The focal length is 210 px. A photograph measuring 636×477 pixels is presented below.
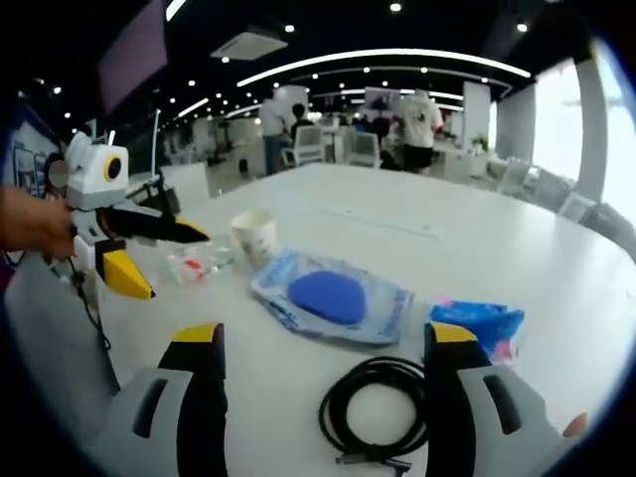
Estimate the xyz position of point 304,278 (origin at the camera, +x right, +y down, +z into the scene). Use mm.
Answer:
(-26, 64, 298)

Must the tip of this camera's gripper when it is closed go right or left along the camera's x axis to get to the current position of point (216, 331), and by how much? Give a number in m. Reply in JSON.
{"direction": "left", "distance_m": 0.063}

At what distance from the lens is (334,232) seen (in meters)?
0.448

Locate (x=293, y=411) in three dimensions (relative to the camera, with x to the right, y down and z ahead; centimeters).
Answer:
(-2.7, 16.6, 14.4)

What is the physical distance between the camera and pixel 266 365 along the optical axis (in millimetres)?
191

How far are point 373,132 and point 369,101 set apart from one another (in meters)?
0.795

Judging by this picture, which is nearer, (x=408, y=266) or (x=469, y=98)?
(x=408, y=266)

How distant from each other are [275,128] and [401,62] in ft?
11.156

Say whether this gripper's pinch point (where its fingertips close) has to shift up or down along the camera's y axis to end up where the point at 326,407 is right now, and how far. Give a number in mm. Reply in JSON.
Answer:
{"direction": "down", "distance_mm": 106}

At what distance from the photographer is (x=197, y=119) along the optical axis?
157.60 inches

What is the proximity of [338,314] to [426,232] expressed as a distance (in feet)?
0.999

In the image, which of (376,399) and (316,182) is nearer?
(376,399)

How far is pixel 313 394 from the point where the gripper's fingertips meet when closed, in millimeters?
108

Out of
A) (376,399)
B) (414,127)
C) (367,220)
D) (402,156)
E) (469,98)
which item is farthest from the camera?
(469,98)

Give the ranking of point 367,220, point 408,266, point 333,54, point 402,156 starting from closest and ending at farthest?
point 408,266 < point 367,220 < point 402,156 < point 333,54

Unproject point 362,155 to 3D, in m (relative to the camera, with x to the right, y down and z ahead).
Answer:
(0.507, -1.008, 2.533)

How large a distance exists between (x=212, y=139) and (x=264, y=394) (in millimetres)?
5647

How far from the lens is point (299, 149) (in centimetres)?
277.8

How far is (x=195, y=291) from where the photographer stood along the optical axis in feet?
0.950

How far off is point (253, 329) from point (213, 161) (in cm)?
551.6

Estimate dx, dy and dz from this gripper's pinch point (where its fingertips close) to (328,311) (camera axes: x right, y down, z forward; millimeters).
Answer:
(-4, 39, 119)

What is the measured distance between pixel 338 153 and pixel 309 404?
3862 mm

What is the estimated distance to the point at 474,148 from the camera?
7.605 ft

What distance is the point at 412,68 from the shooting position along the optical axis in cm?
351.7

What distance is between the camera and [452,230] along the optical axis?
43.6cm

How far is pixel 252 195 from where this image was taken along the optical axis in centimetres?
70.7

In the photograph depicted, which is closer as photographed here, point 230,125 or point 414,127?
point 414,127
